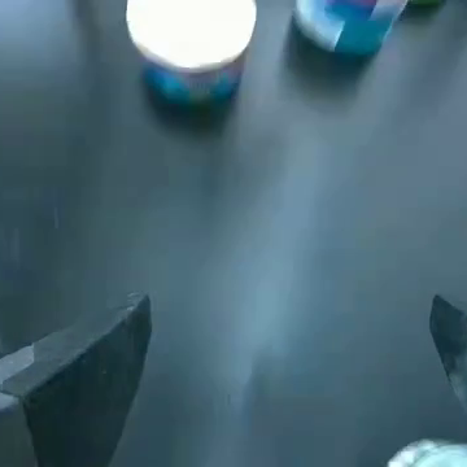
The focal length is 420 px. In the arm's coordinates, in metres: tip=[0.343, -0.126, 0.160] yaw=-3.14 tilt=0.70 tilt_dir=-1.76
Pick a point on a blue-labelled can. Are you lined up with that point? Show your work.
Blue-labelled can: at (190, 33)
Where the gripper would land if it went straight down: (231, 352)
Error right in the picture ≈ -0.038 m
Error up in the picture ≈ 0.205 m
Picture right, in the arm's axes = (cos(yaw), sin(yaw)) = (cos(-3.14), sin(-3.14)) = (-1.000, -0.002)
Picture up, in the arm's axes = (-sin(yaw), cos(yaw)) = (0.002, -1.000)
Move = error right × picture right + error up × picture up = -0.038 × (-1.000, -0.002) + 0.205 × (0.002, -1.000) = (0.038, -0.205) m
Goal = tip + move = (0.343, -0.126) + (0.038, -0.205) = (0.381, -0.331) m
Distance to move = √(0.038² + (-0.205)²) = 0.208 m
Lined up (within 0.02 m)? 0.208 ≥ 0.02, so no
